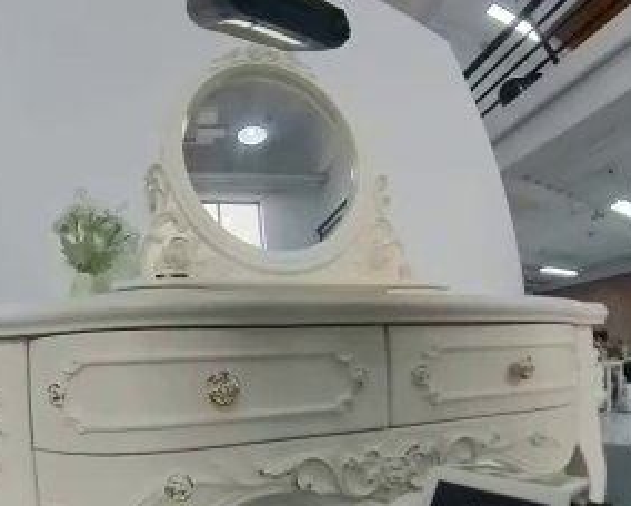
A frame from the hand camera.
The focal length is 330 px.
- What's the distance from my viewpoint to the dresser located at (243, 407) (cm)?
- 30.3 cm
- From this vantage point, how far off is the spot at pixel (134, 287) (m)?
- 0.558 m
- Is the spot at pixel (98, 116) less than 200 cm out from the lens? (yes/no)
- yes
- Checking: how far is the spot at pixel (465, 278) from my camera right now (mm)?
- 1026 mm
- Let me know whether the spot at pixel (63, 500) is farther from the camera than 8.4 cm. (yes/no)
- yes
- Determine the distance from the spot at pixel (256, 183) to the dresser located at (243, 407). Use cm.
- 67.9 cm
